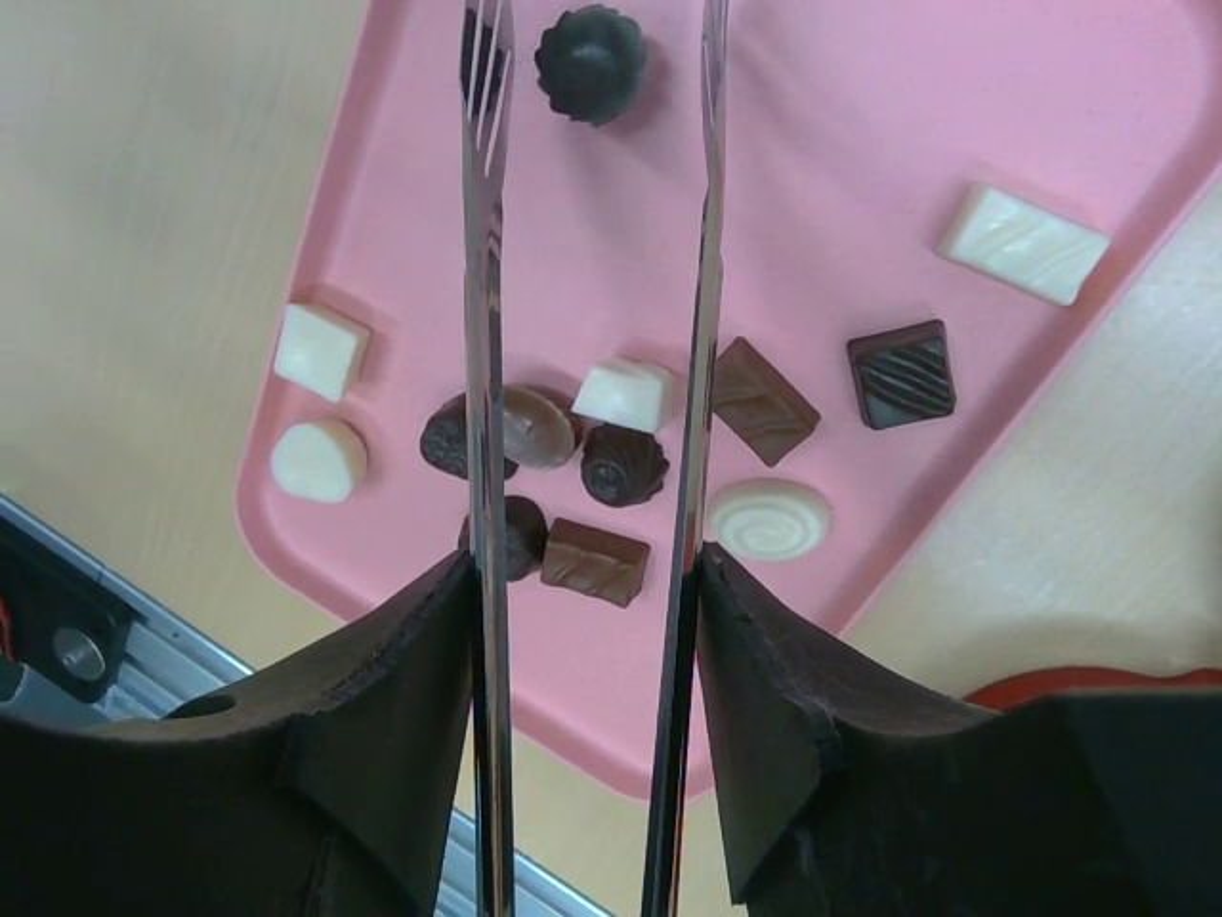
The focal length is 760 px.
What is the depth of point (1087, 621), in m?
0.230
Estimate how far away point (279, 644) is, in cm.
33.4
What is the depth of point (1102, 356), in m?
0.203
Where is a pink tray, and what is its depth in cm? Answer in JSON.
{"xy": [871, 106], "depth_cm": 19.5}
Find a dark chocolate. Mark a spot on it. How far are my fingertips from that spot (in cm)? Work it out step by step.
Where the fingertips would meet: at (588, 561), depth ≈ 14.9 cm
Dark chocolate: at (902, 367), depth ≈ 20.4 cm
Ahead = object depth − fingertip depth = 20.4 − 14.9 = 5.5 cm
Right of the fingertips ≈ 8.3 cm
Down from the fingertips ≈ -4.5 cm
Distance = √(ahead² + right² + down²) = √(5.5² + 8.3² + (-4.5)²) = 10.9 cm
